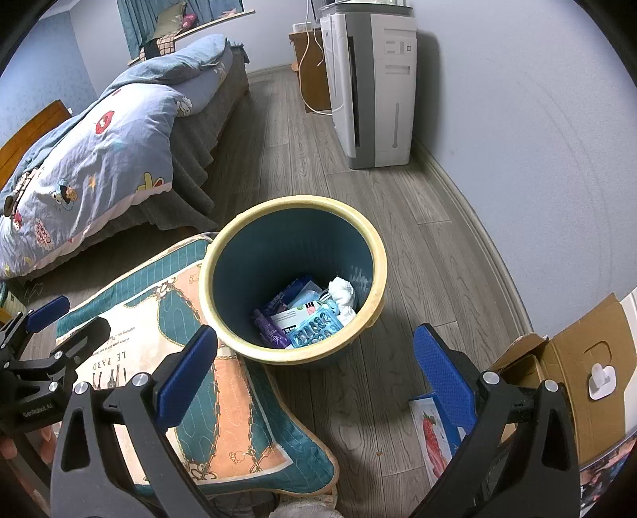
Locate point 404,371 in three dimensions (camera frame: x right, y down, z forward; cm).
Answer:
(18.7, 23.2, 45.4)

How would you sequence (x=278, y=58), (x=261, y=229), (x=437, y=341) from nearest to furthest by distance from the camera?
(x=437, y=341)
(x=261, y=229)
(x=278, y=58)

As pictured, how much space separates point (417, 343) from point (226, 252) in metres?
0.327

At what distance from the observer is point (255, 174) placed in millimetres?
909

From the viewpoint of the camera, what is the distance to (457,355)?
0.256 ft

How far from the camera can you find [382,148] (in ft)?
2.536

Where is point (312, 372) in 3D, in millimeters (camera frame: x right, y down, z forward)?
(-6, 235, 481)

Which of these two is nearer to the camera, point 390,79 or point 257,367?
point 257,367

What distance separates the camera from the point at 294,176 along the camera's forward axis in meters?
0.864

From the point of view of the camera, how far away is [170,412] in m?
0.059

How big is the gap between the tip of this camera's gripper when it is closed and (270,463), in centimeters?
21.6

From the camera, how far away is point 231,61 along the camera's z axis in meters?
0.951

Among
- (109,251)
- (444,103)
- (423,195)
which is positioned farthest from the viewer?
(109,251)

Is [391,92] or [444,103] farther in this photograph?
[391,92]

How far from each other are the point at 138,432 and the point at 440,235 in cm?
73.3

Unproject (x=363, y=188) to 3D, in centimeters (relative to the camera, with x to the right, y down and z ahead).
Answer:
(16.0, -24.4, 78.2)

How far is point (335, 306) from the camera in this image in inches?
17.00

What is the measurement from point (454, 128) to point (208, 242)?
0.702 metres

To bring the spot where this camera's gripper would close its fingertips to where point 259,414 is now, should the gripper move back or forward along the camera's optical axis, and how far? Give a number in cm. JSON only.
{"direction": "forward", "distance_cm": 12.0}

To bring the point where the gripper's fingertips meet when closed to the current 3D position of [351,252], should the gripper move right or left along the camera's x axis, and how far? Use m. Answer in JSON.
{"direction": "right", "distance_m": 0.059}

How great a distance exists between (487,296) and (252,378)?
1.889ft

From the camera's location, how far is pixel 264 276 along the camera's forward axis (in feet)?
1.557

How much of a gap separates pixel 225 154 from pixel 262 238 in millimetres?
876

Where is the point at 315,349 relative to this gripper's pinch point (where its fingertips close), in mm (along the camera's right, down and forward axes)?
(-1, 58, 121)

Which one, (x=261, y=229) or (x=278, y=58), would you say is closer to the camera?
(x=261, y=229)

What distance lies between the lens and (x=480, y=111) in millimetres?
405

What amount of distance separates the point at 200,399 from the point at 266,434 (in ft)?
0.316
